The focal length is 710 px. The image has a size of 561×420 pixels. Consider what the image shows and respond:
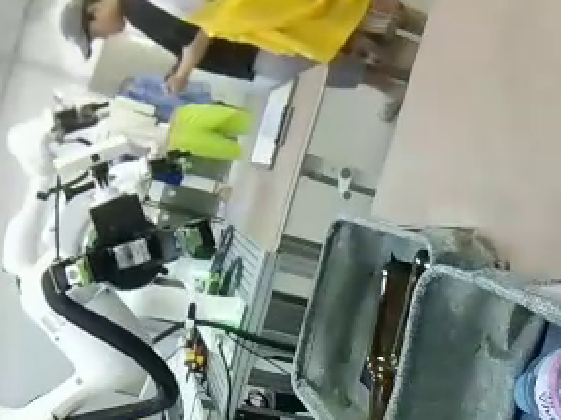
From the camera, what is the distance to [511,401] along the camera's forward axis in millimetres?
504

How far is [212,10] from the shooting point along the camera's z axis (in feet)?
7.474

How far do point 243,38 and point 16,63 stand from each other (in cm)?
357.2

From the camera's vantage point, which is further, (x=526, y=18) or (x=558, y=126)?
(x=526, y=18)

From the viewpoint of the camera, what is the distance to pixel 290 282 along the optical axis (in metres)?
2.259

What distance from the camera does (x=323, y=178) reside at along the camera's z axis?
240.0 cm

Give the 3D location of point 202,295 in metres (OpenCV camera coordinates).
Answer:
(-0.264, 0.283, 2.368)

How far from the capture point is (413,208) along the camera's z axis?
84.4 centimetres

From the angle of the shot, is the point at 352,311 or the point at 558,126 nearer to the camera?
the point at 558,126

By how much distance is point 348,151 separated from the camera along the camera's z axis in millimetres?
2658

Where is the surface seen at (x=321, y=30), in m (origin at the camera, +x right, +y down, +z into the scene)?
(0.127, -0.608, 2.352)

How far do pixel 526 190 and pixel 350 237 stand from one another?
26.9 centimetres

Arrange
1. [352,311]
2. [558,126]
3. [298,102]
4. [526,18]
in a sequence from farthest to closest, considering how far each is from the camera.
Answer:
[298,102] > [352,311] > [526,18] > [558,126]

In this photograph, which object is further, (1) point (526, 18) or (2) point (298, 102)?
(2) point (298, 102)

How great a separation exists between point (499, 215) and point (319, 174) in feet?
5.803

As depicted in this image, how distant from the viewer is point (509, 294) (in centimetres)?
38.9

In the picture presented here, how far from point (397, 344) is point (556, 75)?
0.296 metres

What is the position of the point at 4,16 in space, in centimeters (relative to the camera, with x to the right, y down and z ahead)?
(-206.6, -148.8, 496.6)

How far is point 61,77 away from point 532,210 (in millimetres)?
5263

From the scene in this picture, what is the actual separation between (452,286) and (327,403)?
12.65 inches

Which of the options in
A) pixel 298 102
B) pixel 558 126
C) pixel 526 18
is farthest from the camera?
pixel 298 102

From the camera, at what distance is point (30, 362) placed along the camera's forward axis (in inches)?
200.37

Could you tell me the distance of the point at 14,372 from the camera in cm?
505.8
